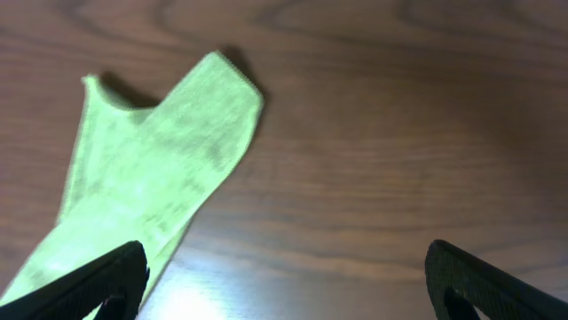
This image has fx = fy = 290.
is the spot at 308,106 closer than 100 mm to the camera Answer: no
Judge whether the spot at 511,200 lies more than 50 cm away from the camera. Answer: no
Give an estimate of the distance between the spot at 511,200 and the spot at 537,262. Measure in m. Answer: I get 0.060 m.
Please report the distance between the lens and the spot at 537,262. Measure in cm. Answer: It's 25.9 cm away.
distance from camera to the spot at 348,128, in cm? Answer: 27.1 cm, roughly.
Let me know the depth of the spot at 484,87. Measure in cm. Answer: About 26.9 cm.
